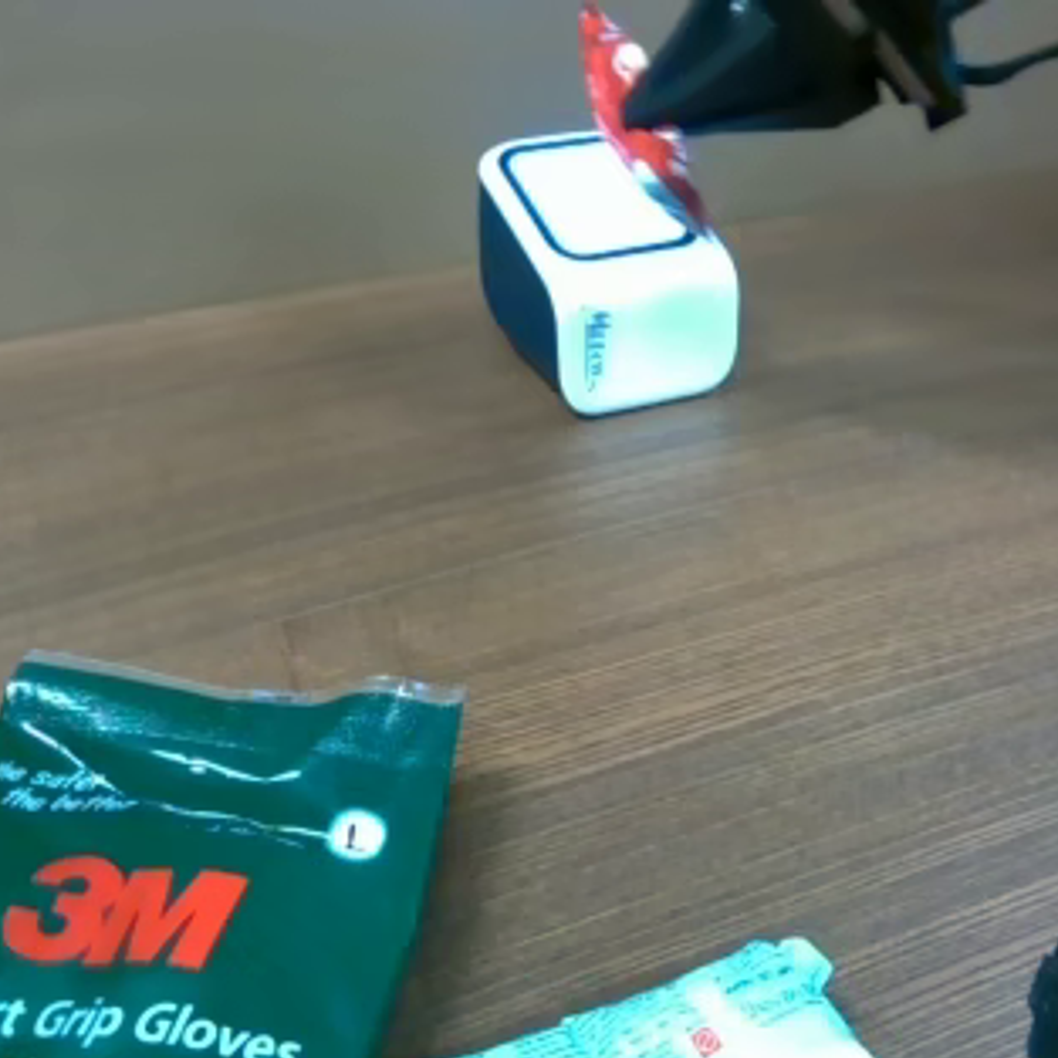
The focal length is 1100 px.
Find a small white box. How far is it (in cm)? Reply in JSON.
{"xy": [610, 285], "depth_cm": 45.9}
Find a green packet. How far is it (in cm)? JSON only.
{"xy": [143, 914], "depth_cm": 26.1}
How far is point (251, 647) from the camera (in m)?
0.37
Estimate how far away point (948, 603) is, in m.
0.38
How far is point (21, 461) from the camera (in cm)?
46.7
